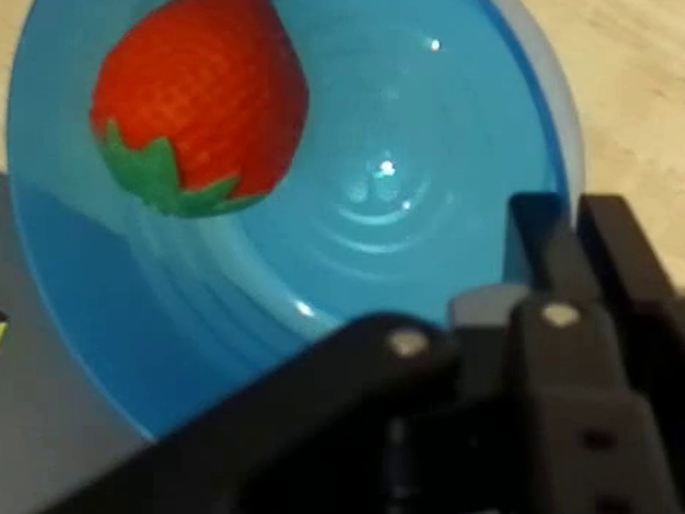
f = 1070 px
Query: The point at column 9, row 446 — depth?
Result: 71.4 in
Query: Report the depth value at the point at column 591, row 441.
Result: 3.8 in
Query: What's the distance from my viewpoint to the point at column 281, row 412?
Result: 4.2 in
